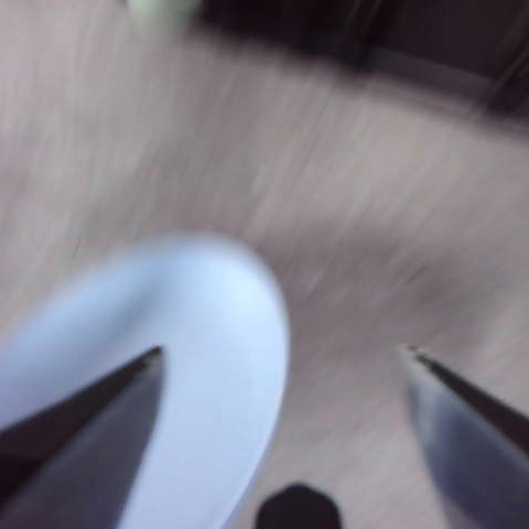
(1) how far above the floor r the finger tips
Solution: 22.8 cm
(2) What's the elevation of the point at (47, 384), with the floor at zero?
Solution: 11.6 cm
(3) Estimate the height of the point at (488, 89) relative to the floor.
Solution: 2.1 cm
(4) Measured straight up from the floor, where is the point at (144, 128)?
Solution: 0.0 cm
